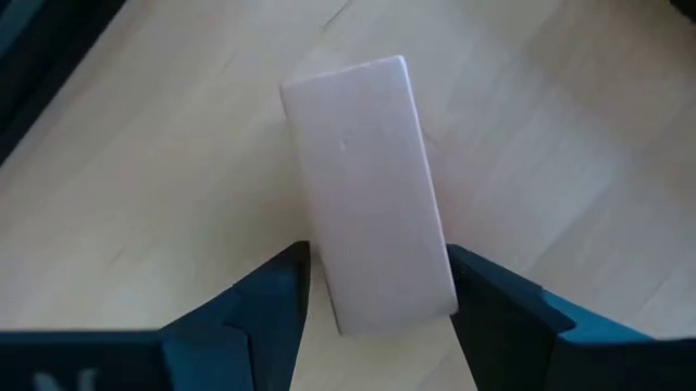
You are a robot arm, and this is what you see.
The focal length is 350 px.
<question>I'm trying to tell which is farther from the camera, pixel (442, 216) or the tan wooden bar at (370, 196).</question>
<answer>pixel (442, 216)</answer>
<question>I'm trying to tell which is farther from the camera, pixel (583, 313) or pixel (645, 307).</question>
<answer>pixel (645, 307)</answer>
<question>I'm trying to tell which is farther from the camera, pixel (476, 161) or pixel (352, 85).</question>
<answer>pixel (476, 161)</answer>
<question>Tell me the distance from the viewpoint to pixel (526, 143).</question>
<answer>0.106 m</answer>
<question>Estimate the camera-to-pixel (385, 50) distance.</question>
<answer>0.108 m</answer>
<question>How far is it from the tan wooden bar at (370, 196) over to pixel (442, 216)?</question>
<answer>0.040 m</answer>
